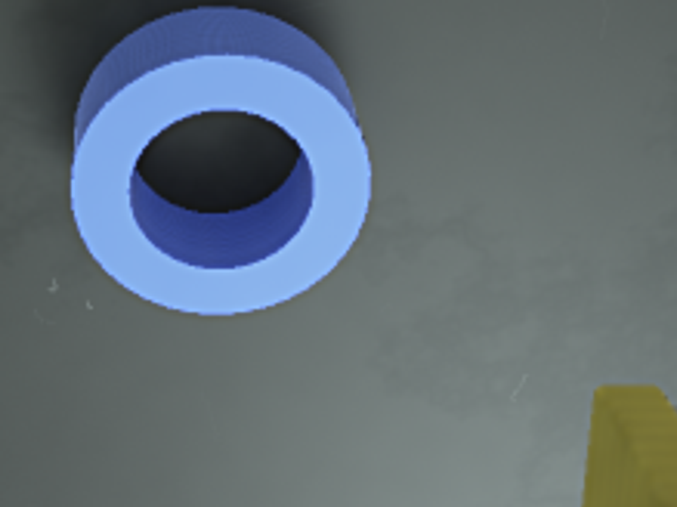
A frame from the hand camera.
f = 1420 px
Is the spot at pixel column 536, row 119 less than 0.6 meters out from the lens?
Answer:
Yes.
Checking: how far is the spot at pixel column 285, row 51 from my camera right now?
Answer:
It's roughly 0.238 meters from the lens.
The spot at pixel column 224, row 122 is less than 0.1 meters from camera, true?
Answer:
No.
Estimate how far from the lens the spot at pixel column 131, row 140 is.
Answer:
0.236 meters from the camera.
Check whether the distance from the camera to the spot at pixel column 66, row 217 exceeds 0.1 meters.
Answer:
Yes.
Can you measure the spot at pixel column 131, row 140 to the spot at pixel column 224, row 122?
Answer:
Straight line: 0.026 meters.
